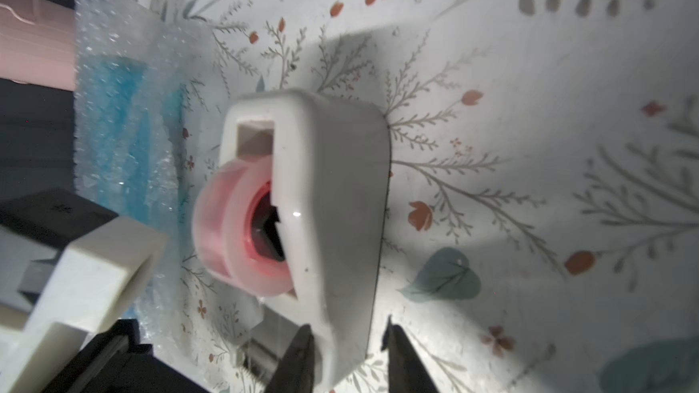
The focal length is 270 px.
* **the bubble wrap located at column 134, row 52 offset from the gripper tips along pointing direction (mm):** 160
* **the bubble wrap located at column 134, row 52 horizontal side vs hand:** left
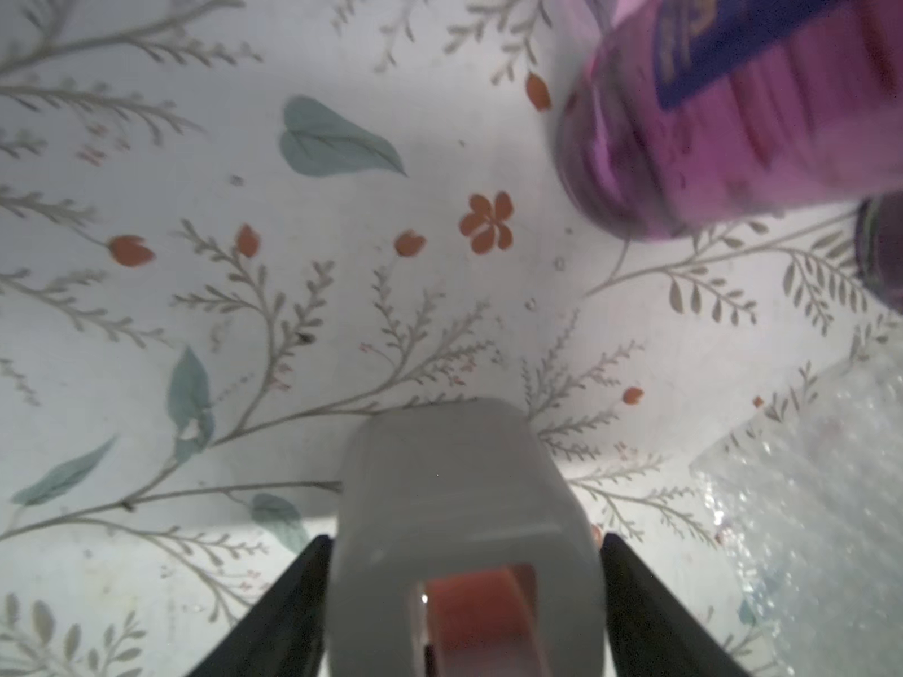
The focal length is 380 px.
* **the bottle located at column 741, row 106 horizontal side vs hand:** right
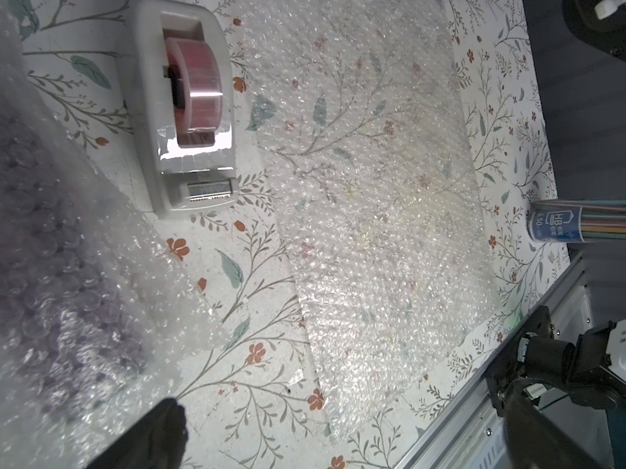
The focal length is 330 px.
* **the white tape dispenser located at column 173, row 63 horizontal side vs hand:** left
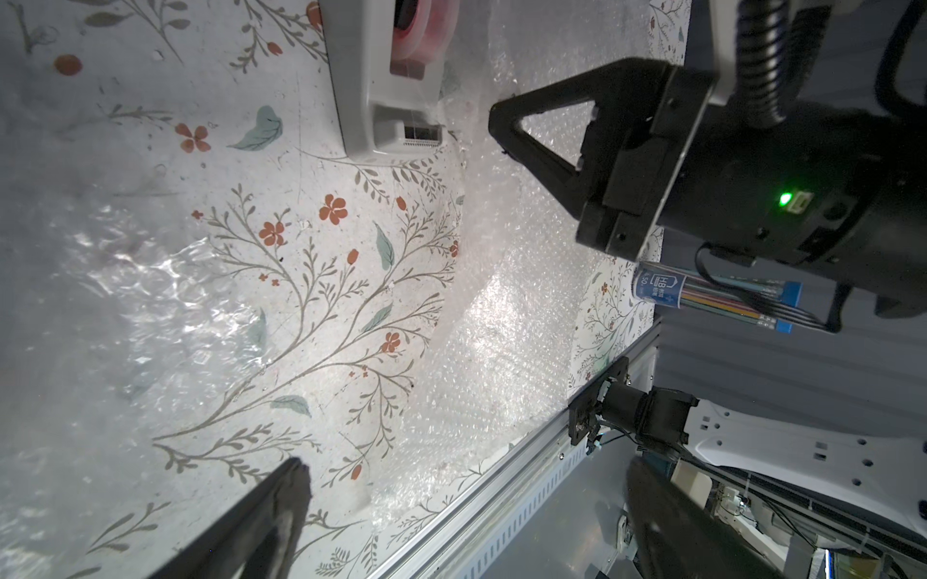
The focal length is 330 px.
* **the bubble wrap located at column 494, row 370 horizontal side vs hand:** right
